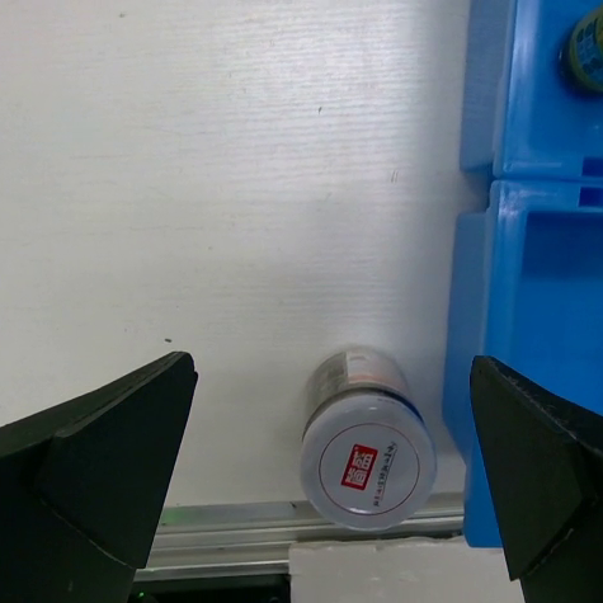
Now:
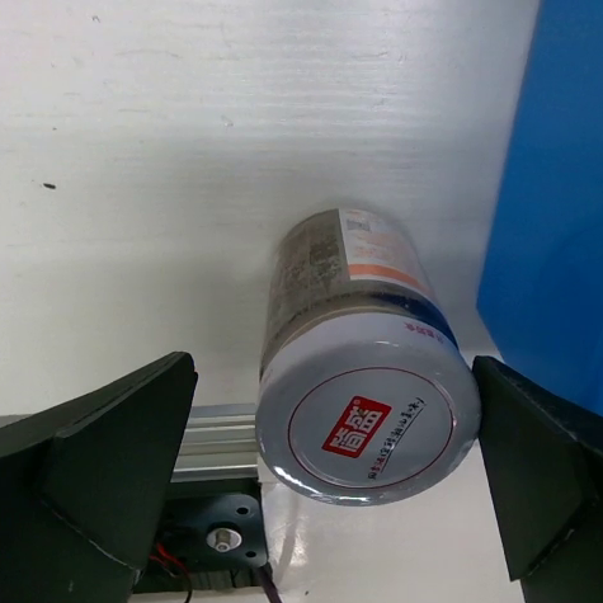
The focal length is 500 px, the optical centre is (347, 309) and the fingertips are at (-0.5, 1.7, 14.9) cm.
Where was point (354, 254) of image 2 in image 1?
[353, 373]
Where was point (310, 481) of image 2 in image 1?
[337, 511]
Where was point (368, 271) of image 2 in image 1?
[360, 380]
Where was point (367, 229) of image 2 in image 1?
[363, 358]
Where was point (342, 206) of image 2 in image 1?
[348, 350]
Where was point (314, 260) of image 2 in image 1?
[329, 379]
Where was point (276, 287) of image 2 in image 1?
[306, 398]
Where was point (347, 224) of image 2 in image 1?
[350, 357]
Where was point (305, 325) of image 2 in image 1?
[322, 408]
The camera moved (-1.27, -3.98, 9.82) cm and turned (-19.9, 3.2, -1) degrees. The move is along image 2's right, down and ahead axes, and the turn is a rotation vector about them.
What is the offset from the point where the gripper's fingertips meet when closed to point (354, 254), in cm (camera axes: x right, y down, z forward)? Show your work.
Same point in image 1: (353, 373)
Lens distortion: small
Corrected for the turn = (353, 373) rotated by (19.9, -3.2, 1) degrees = (325, 197)
Disparity in y = 197 - 254 = -57 px
Pixels from centre = 197 - 309 = -112 px
Depth = (focal length * move down - pixels from centre * move ahead) / disparity = (500 * (-3.98) - (-112) * 9.82) / (-57) = (-1990 - (-1099.84)) / (-57) = -890.16 / (-57) = 15.6 cm
Right of the camera = (x - centre x) * depth / focal length = (354 - 347) * 15.6 / 500 = 0.2 cm
Down from the camera = (y - centre y) * depth / focal length = (254 - 309) * 15.6 / 500 = -1.7 cm
Offset = (right, down, depth) - fingertips = (0.2, -1.7, 15.6) - (-0.5, 1.7, 14.9) = (0.7, -3.4, 0.7) cm
Between the fingers? no
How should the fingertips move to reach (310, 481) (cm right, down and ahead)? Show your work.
Same point in image 1: (337, 511)
Lens distortion: small
Corrected for the turn = (337, 511) rotated by (19.9, -3.2, 1) degrees = (309, 327)
Disparity in y = 327 - 481 = -154 px
Pixels from centre = 327 - 309 = 18 px
Depth = (focal length * move down - pixels from centre * move ahead) / disparity = (500 * (-3.98) - 18 * 9.82) / (-154) = (-1990 - 176.76) / (-154) = -2166.76 / (-154) = 14.1 cm
Right of the camera = (x - centre x) * depth / focal length = (310 - 347) * 14.1 / 500 = -1.0 cm
Down from the camera = (y - centre y) * depth / focal length = (481 - 309) * 14.1 / 500 = 4.9 cm
Offset = (right, down, depth) - fingertips = (-1.0, 4.9, 14.1) - (-0.5, 1.7, 14.9) = (-0.5, 3.2, -0.8) cm
Between the fingers? maybe
